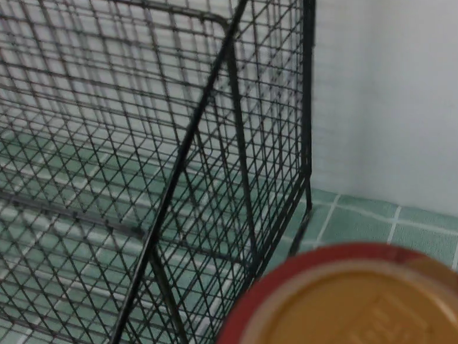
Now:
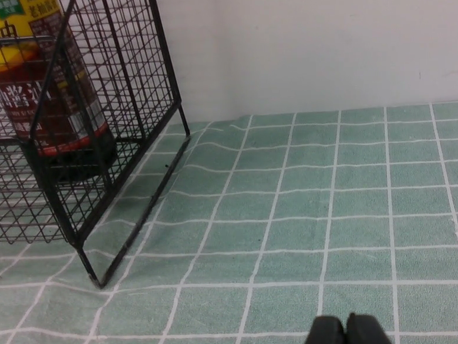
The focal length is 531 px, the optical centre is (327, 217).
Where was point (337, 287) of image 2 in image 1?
out of view
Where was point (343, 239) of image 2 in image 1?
out of view
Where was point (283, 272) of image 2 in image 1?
out of view
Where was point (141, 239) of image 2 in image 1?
out of view
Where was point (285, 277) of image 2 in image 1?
out of view
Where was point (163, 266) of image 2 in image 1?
out of view
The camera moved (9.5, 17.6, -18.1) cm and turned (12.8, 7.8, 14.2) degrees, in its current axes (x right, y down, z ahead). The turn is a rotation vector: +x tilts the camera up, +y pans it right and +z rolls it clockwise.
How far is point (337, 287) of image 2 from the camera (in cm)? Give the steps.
Match in image 1: out of view, so can't triangulate
Estimated depth ≈ 35.2 cm
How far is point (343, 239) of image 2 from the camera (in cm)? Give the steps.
Match in image 1: out of view, so can't triangulate
Estimated depth ≈ 39.6 cm
